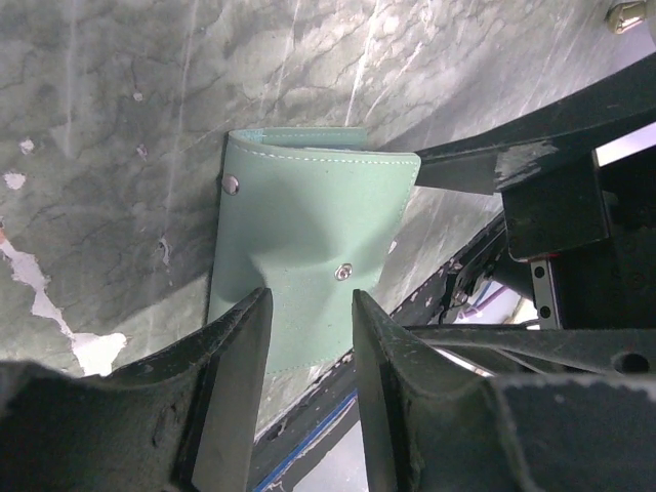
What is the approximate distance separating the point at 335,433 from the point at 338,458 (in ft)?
0.220

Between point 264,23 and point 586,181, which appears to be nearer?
point 264,23

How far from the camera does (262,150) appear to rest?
0.125 meters

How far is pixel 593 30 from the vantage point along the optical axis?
0.368 metres

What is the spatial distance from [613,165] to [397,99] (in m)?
0.102

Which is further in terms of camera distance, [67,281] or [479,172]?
[479,172]

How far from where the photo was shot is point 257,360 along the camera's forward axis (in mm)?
123

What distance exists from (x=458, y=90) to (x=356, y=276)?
0.443 feet

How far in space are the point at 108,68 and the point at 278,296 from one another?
0.303 ft

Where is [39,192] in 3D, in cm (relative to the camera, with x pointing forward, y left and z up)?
(9.9, 7.2, 1.4)

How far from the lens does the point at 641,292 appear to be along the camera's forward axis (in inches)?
6.11

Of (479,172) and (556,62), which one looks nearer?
(479,172)

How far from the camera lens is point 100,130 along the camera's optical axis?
103mm

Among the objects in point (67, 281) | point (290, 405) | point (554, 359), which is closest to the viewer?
point (67, 281)

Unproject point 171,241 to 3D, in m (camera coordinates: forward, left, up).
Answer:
(0.134, 0.052, 0.002)

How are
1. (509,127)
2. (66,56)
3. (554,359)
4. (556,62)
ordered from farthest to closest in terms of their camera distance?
(556,62)
(509,127)
(554,359)
(66,56)

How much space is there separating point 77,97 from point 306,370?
0.656 feet

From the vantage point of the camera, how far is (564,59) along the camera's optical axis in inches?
13.50

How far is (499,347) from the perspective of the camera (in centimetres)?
14.9

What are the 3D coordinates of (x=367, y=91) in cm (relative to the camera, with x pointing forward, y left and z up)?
(17.3, -1.7, 6.8)

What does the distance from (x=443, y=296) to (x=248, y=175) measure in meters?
0.304

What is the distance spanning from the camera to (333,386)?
11.60 inches

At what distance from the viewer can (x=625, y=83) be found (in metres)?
0.147
